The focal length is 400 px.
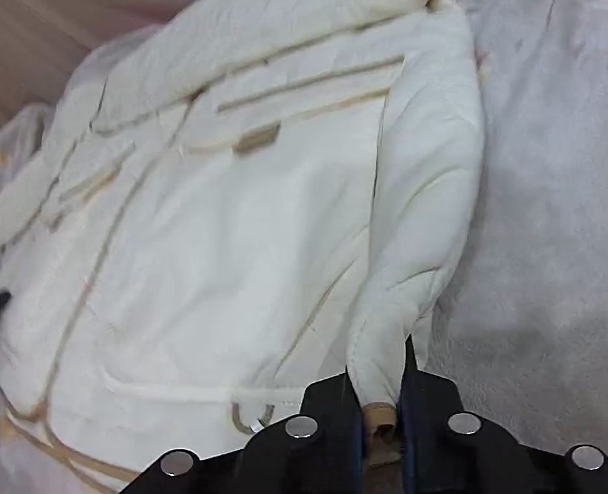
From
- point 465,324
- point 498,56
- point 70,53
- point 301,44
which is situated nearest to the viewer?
point 465,324

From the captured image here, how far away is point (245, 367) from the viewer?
163 millimetres

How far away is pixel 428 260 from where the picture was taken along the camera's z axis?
0.12 metres

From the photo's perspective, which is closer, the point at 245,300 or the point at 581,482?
the point at 581,482

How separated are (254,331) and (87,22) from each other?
0.75 meters

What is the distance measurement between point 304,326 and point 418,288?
60 mm

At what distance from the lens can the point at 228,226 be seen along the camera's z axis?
209mm

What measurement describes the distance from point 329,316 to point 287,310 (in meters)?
0.02

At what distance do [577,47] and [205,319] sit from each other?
10.30 inches

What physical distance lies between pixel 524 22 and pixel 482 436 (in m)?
0.26

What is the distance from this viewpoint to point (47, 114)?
761 mm

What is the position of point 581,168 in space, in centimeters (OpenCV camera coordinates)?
(11.9, -3.5, 14.2)

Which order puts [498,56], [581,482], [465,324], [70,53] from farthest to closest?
[70,53] → [498,56] → [465,324] → [581,482]

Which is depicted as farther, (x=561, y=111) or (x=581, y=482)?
(x=561, y=111)

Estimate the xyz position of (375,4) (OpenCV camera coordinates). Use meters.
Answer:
(0.044, -0.174, 0.246)

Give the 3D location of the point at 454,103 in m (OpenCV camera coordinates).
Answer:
(0.061, -0.060, 0.151)

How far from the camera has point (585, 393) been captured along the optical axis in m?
0.10

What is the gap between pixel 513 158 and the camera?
155 millimetres

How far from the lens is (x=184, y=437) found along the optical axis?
0.16 meters

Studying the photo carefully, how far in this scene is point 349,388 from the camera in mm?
96

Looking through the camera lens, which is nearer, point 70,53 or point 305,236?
point 305,236

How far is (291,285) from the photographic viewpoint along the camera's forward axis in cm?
17.1
